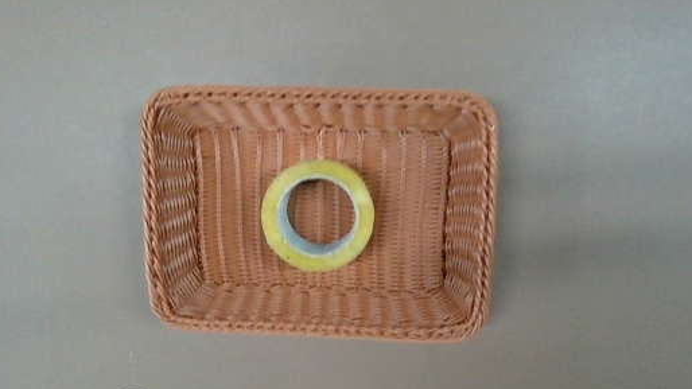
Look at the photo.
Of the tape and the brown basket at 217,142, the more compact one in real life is the tape.
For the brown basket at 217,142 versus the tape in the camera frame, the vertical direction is up.
